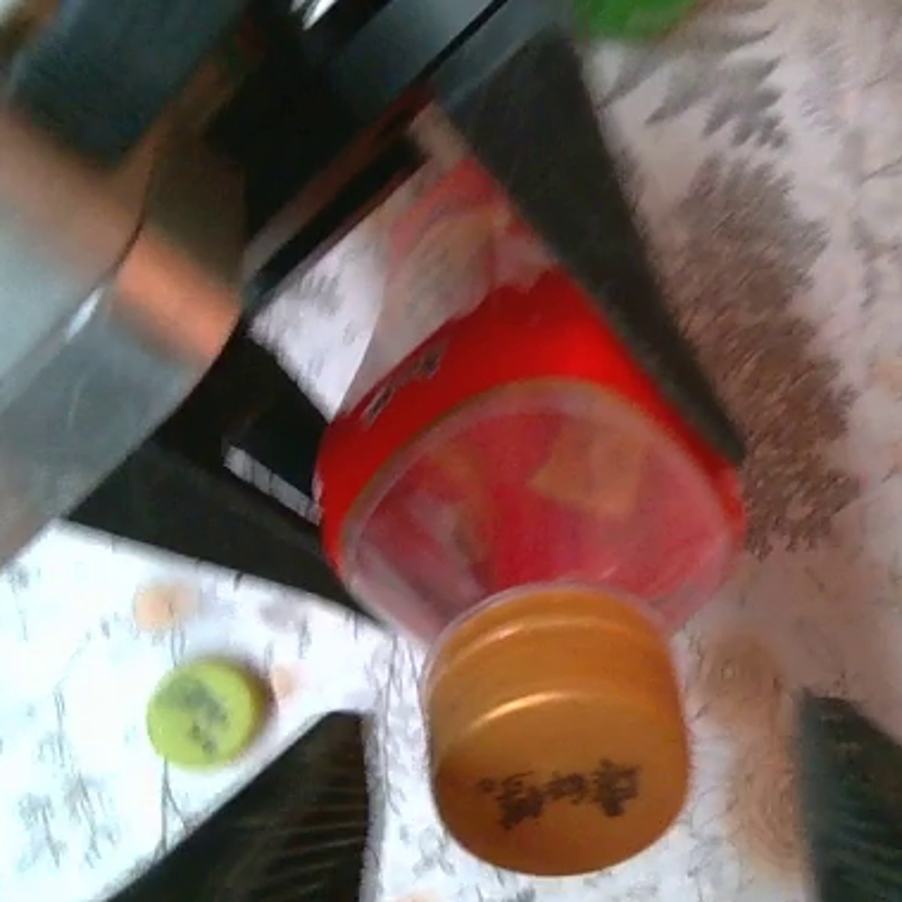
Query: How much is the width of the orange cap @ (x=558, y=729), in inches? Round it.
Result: 1 inch
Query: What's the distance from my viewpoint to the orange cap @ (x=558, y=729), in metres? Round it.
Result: 0.10 metres
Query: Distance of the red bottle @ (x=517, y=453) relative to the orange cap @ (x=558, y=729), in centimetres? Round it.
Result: 4 centimetres
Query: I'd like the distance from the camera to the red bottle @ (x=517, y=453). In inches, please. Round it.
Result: 5 inches
